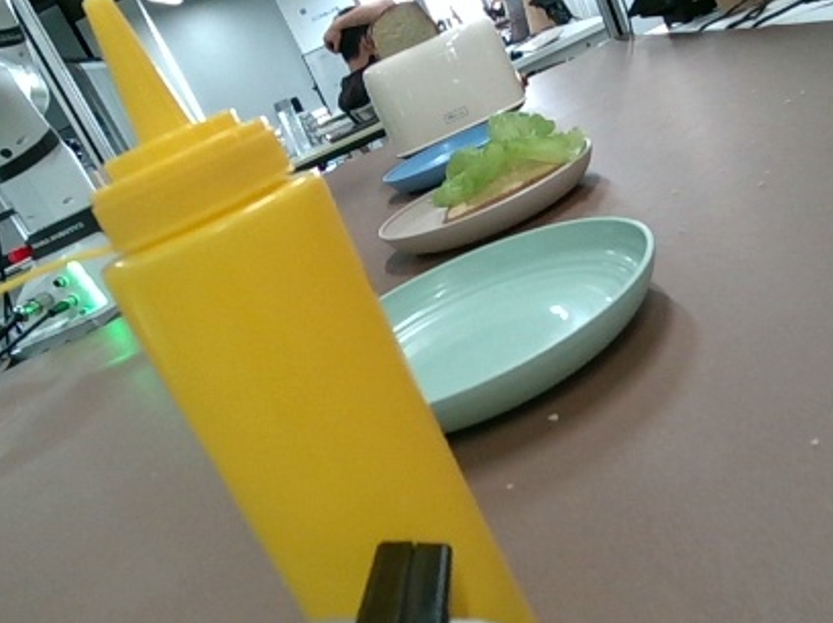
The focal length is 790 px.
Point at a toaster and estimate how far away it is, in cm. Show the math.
Position in the image: (449, 84)
Edge pixels: (379, 115), (509, 56)
Size in pixels = sqrt((509 - 379)^2 + (115 - 56)^2) = 143 px
Physical size: about 22.2 cm
Distance = focal length * physical size / size in pixels = 790 * 22.2 / 143 = 122.6 cm
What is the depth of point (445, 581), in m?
0.140
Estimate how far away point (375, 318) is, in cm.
13.1
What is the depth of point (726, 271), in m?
0.372
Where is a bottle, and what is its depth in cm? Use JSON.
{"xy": [271, 351], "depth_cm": 12.1}
